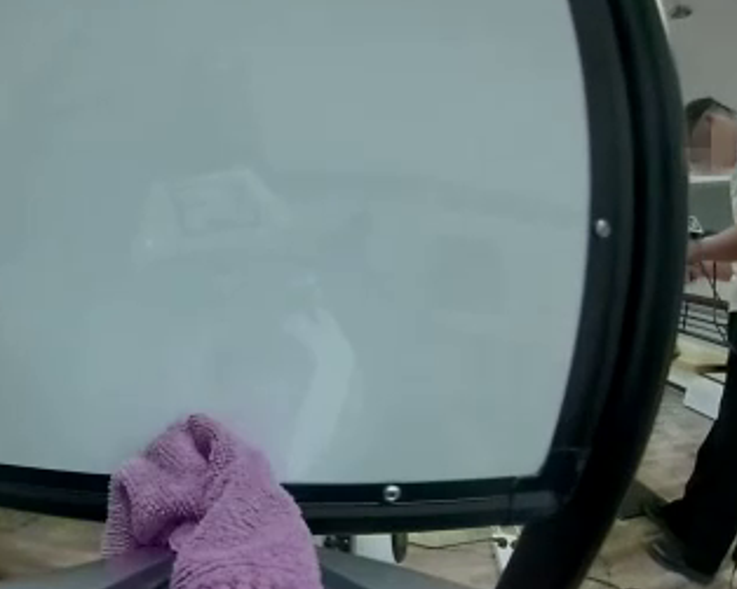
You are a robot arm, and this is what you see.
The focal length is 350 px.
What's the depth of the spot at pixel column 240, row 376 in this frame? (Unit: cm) 10.9 cm
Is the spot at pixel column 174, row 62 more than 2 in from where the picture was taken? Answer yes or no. Yes
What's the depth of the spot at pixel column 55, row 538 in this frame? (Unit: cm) 59.0 cm
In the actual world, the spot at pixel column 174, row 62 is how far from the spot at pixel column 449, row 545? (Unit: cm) 132.7 cm
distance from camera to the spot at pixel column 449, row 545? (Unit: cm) 102.4 cm
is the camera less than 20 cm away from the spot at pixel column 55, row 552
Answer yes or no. No
